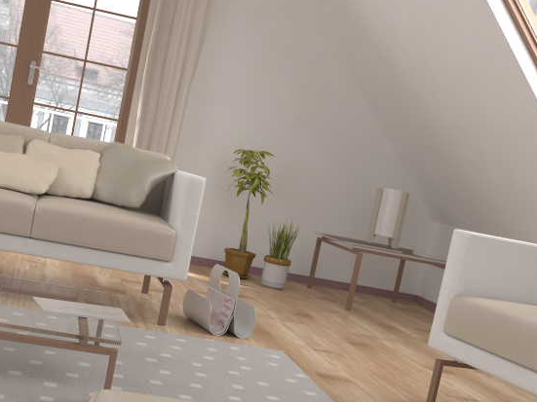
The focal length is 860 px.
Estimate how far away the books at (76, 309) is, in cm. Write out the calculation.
Opposite edges: (36, 303), (127, 316)
Real span ≈ 27.5 cm
Apparent span = sqrt((127 - 36)^2 + (316 - 303)^2) = 92 px
Distance from the camera = focal length * real span / apparent span = 860 * 27.5 / 92 = 257.1 cm
